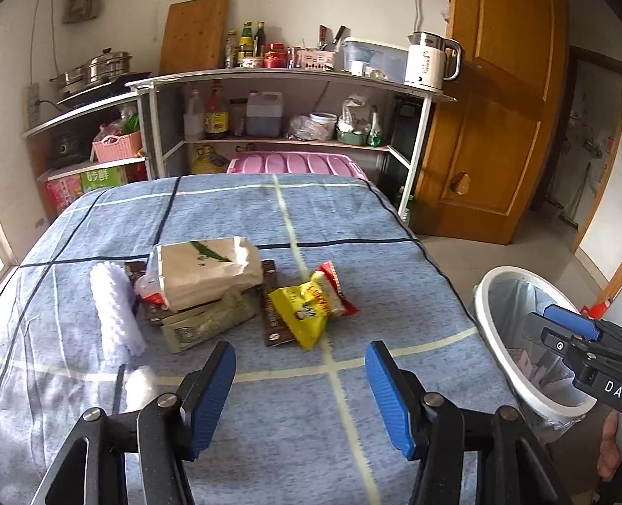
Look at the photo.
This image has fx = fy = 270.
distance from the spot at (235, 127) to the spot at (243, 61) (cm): 33
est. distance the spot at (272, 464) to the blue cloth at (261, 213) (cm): 30
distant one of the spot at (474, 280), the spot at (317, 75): spot at (474, 280)
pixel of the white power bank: not in view
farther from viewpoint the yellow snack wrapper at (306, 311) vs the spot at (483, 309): spot at (483, 309)
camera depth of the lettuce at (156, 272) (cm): no lettuce visible
